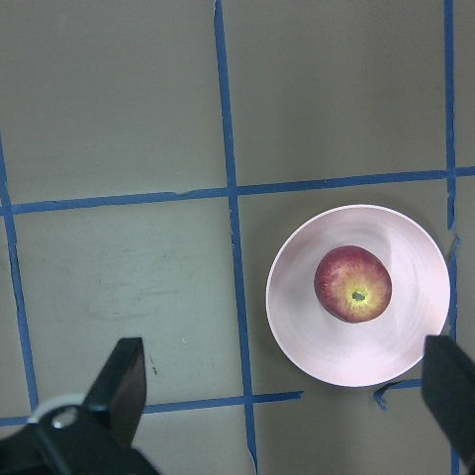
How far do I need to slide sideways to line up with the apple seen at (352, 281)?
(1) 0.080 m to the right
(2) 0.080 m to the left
1
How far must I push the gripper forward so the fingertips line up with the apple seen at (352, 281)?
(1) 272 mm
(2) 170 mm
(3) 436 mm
1
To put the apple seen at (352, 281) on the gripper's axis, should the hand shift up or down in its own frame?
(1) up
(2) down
2
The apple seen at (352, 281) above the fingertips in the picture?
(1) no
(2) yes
2
